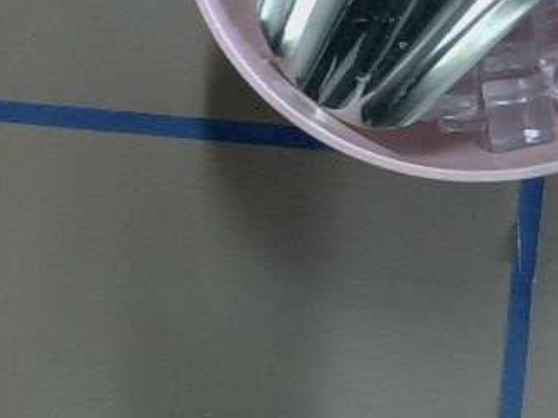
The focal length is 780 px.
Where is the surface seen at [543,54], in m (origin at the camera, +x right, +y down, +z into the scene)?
(0.101, -0.059, 0.295)

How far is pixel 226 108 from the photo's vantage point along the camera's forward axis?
1.166ft

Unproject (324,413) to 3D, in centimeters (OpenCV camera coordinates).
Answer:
(2.1, 9.2, 34.9)

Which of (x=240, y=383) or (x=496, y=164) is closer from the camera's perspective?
(x=496, y=164)

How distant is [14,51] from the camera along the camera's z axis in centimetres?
36.6

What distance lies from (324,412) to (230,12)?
18.0 cm

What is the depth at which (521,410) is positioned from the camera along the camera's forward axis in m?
0.340

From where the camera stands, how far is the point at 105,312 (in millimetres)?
361

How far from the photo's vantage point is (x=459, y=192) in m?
0.343

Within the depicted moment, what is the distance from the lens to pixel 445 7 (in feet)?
0.905

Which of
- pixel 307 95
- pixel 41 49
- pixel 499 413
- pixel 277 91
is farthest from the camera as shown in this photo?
pixel 41 49

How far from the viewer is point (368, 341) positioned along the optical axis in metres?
0.347

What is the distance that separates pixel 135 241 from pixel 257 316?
0.065 meters

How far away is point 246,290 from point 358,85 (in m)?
0.114

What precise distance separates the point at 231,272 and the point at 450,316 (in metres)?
0.100

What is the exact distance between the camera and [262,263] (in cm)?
35.3

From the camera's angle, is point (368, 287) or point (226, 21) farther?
point (368, 287)

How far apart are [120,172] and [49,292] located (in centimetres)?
6.4

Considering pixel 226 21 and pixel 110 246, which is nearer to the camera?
pixel 226 21

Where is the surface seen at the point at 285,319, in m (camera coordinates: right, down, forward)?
(0.003, 0.050, 0.352)

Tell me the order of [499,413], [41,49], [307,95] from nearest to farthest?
[307,95]
[499,413]
[41,49]

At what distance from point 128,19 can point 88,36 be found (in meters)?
0.020

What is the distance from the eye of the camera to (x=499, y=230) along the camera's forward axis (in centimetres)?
34.1
